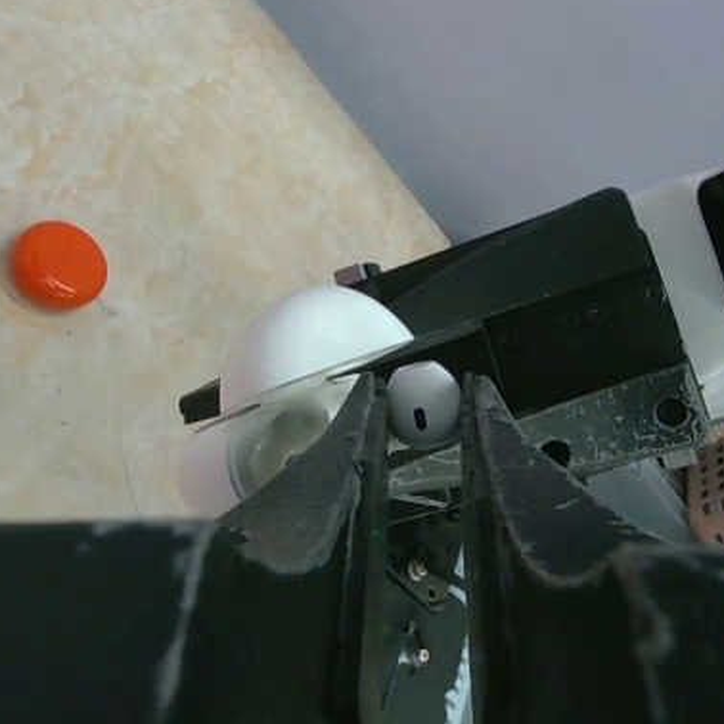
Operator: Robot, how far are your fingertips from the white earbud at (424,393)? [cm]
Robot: 1.1 cm away.
